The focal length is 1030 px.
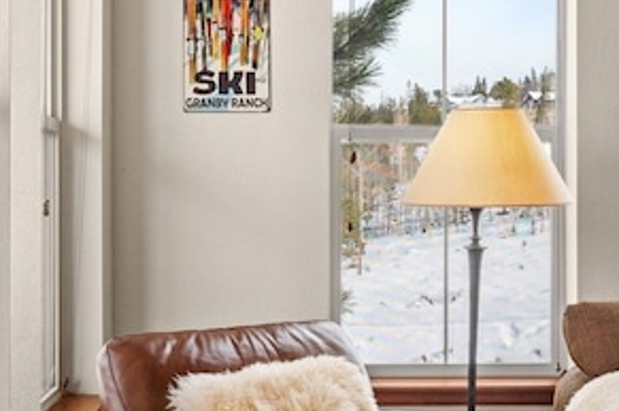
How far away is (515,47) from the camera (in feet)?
12.8

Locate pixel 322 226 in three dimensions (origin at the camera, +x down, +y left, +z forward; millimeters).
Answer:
(78, -47, 3765)

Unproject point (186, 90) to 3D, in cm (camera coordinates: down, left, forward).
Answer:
(-42, 45, 373)

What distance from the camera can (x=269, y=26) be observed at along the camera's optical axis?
147 inches

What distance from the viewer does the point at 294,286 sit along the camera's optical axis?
376 centimetres

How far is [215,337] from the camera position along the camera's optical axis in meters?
2.82

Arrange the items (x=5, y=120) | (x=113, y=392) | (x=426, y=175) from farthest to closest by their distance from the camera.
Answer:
(x=426, y=175)
(x=113, y=392)
(x=5, y=120)

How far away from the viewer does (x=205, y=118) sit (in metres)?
3.74

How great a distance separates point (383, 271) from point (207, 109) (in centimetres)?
90

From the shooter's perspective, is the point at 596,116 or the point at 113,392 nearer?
the point at 113,392

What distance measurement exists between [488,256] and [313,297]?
691 mm

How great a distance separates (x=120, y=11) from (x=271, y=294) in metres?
1.16

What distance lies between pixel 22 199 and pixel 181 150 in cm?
153

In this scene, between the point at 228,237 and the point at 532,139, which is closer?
the point at 532,139

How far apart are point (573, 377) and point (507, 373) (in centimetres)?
58

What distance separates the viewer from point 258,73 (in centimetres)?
374

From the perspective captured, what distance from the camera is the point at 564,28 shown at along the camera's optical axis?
3909 mm

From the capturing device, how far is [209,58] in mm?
3731

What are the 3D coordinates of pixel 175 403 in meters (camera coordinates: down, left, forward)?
(0.50, 0.34, 2.60)

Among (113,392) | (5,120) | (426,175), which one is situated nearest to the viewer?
(5,120)

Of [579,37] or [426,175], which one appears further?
[579,37]

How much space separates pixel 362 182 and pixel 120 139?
0.92 meters

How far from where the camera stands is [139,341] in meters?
2.72
